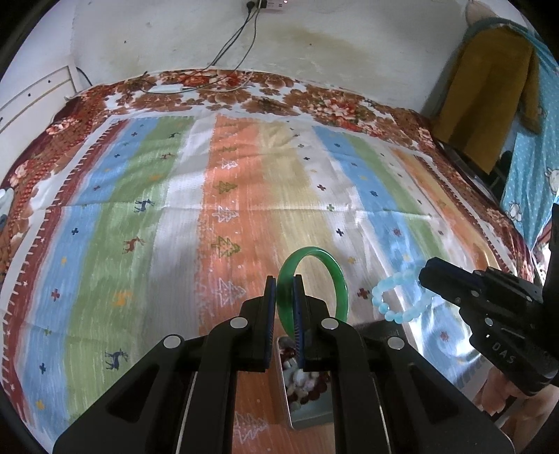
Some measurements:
Q1. From pixel column 212, row 256, how far is pixel column 382, row 240, in cm? Just the number.
A1. 30.2

Q2. Ranking pixel column 200, row 239 and pixel column 142, row 282 by distance from the camera, which comes out farther?
A2. pixel column 200, row 239

Q3. Report the depth value at pixel column 382, row 240. Measure in cm. Just the number.
A3. 37.9

Q4. From the camera, how far is pixel column 179, row 248, in cm? Just the number.
A4. 27.2

Q5. Identify whichever of pixel column 212, row 256 and pixel column 293, row 79 lies farther from the camera.
A5. pixel column 293, row 79

Q6. Tell me how far into the scene pixel column 404, row 305 sits, measured from the camera. Measure in cm. Just the number.
A6. 28.8

